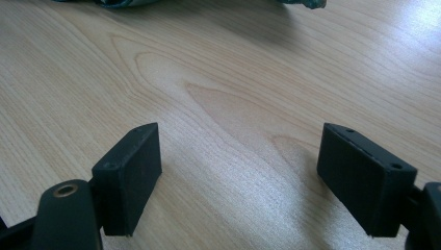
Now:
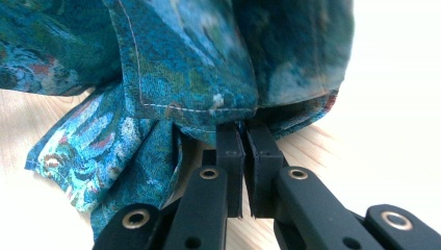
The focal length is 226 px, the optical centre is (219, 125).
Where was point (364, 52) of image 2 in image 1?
out of view
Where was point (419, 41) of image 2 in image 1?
out of view
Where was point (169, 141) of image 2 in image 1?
out of view
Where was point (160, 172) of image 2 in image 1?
out of view
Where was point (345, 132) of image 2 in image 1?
out of view
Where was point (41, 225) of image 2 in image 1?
out of view
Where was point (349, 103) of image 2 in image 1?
out of view
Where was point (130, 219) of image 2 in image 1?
on the gripper
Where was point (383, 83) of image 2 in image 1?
out of view
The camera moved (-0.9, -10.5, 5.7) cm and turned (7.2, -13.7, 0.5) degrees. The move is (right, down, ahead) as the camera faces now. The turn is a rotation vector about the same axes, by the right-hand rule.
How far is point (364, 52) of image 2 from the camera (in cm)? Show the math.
Same point in image 1: out of view, so can't triangulate
Estimated depth: about 17.8 cm
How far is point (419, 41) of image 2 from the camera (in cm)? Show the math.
Same point in image 1: out of view, so can't triangulate
Estimated depth: about 17.4 cm
